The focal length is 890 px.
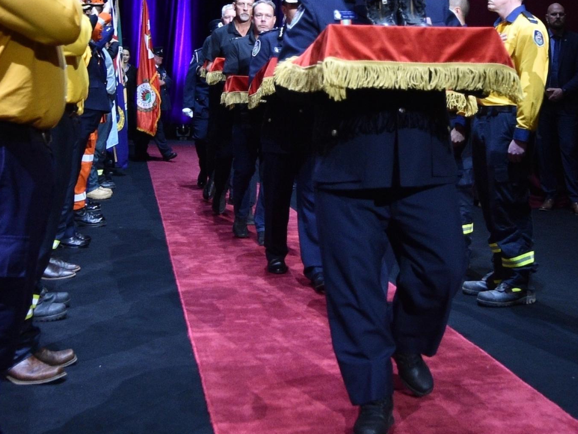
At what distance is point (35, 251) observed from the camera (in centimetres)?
233

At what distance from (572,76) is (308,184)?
4375mm

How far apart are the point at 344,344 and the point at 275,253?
2.54 metres

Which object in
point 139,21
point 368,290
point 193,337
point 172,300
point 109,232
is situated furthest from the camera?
point 139,21

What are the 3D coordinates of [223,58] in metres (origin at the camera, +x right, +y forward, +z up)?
(-0.49, 6.69, 1.19)

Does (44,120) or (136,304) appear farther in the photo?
(136,304)

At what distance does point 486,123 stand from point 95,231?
3.33 metres

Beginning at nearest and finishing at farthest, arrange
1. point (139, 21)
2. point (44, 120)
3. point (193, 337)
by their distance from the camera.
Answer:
point (44, 120)
point (193, 337)
point (139, 21)

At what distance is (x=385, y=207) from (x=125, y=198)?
241 inches

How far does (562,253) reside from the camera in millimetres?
5920

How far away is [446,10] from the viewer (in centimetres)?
285

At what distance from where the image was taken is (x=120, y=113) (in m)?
8.73

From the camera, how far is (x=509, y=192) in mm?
4399

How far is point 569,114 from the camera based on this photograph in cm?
784

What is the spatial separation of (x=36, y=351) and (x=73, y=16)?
5.66 feet

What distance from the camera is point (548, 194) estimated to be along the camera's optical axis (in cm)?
799

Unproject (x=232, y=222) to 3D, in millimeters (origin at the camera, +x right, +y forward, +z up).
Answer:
(-451, 7229, -36)

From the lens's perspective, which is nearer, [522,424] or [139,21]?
[522,424]

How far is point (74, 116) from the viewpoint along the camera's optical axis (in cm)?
369

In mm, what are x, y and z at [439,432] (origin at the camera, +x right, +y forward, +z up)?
(469, 2765, -666)

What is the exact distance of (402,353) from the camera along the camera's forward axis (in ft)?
9.89

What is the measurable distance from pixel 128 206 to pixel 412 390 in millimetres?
5295

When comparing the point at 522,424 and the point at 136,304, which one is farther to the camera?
the point at 136,304
